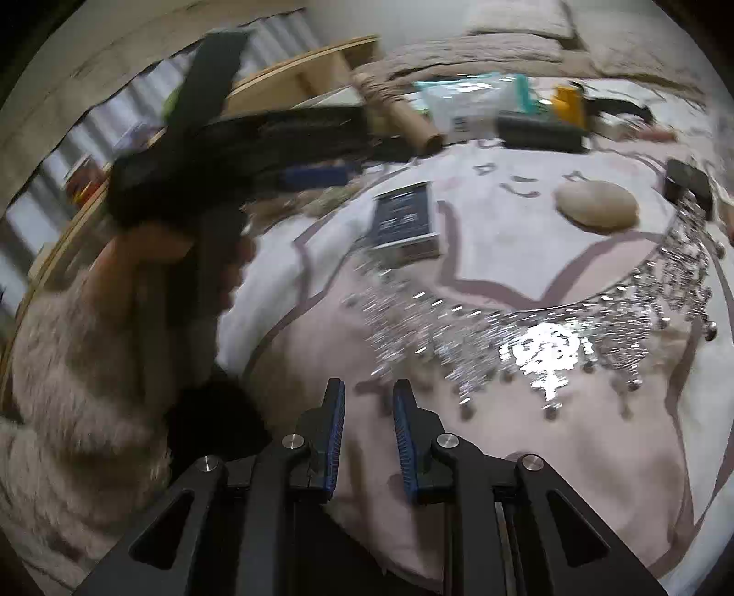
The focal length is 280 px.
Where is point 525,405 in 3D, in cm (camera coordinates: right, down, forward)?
(6.6, 3.8, 10.1)

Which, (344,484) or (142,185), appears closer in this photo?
(142,185)

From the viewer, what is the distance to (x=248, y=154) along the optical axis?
0.093 m

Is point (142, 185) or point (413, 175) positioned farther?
point (413, 175)

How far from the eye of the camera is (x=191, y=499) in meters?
0.048

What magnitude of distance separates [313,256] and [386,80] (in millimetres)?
924

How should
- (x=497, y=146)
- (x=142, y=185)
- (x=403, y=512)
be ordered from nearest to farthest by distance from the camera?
(x=142, y=185) < (x=403, y=512) < (x=497, y=146)

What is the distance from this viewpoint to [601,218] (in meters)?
0.134

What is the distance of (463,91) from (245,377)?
42.8cm

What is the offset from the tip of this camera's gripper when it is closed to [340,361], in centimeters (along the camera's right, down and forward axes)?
(-1.8, -0.8, 4.0)

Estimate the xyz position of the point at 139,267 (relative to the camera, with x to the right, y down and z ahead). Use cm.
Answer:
(-10.9, -2.2, 10.0)

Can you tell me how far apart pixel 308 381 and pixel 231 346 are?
115mm

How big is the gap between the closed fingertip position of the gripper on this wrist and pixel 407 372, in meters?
0.023

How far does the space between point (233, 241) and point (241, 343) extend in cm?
13.2

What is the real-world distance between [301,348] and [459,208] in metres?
0.167

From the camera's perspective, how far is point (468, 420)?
11.0cm

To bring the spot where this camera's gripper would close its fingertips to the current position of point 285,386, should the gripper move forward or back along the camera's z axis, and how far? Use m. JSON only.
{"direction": "forward", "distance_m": 0.052}

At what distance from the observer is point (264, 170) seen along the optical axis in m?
0.105

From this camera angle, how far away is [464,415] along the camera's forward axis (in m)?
0.112

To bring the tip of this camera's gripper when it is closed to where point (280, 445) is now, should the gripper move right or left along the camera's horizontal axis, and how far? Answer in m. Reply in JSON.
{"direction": "left", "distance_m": 0.026}

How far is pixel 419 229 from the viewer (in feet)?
0.627

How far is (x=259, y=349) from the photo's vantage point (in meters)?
0.218

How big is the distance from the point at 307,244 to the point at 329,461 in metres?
0.252

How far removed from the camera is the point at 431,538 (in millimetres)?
88

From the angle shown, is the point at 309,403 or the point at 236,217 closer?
the point at 236,217

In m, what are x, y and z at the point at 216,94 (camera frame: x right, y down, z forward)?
(-0.068, -0.099, 0.083)

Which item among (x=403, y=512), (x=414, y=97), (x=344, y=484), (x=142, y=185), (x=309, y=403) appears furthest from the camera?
(x=414, y=97)
